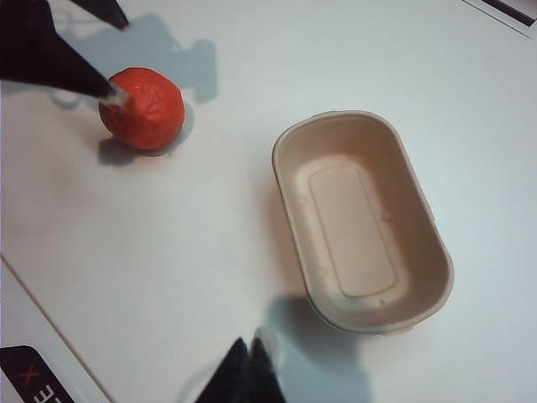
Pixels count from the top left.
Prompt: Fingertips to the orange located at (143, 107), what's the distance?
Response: 30 cm

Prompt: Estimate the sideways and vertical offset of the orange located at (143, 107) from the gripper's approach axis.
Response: left: 12 cm, down: 4 cm

